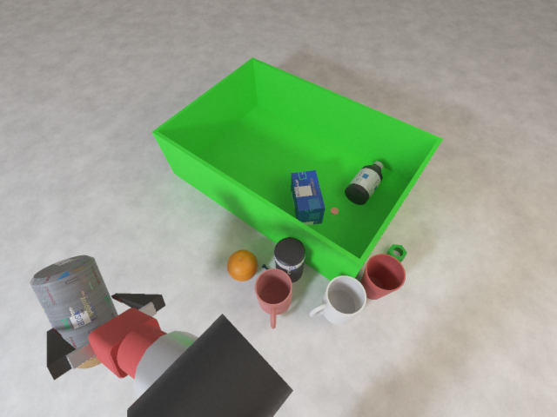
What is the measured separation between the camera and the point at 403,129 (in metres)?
0.73

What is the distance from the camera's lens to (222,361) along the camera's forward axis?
0.708 feet

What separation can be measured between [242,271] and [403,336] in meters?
0.38

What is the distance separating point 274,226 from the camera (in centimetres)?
66.8

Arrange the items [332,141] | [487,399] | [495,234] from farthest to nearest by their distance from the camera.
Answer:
[332,141]
[495,234]
[487,399]

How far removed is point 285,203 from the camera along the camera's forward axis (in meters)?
0.81

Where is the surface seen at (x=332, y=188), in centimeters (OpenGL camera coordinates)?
(15.6, 5.6, -83.1)

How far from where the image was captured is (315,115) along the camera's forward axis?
35.05 inches

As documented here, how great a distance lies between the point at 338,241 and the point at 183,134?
1.707 feet

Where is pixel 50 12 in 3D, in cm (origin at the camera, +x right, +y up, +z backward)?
(-114.1, 98.4, -144.9)

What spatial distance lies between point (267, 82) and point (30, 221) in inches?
31.35

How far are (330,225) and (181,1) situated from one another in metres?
1.45

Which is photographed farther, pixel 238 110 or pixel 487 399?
pixel 238 110

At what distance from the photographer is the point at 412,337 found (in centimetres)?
62.4

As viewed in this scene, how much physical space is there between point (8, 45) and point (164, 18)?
69.3 centimetres

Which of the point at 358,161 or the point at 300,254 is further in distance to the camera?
the point at 358,161

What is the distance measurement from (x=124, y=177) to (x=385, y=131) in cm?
77.0

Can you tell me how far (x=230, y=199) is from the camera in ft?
2.39

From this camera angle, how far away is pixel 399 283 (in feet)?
1.93

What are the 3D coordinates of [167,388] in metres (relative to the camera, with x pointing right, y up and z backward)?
(-0.082, -0.133, -0.214)

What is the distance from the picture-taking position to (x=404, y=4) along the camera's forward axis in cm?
138.8

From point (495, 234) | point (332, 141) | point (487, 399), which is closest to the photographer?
point (487, 399)

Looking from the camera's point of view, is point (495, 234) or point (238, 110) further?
point (238, 110)
